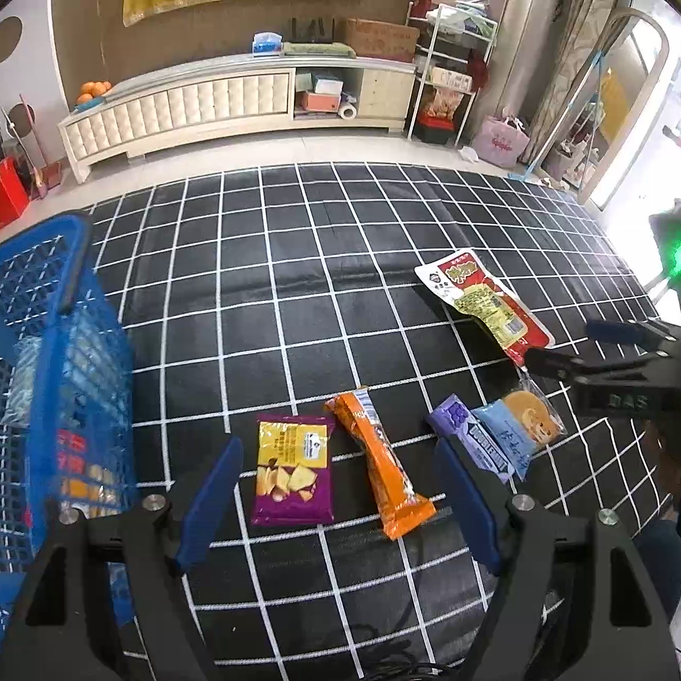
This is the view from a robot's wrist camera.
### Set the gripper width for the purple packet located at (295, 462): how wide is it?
4.9 cm

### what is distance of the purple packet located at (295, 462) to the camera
20.4 cm

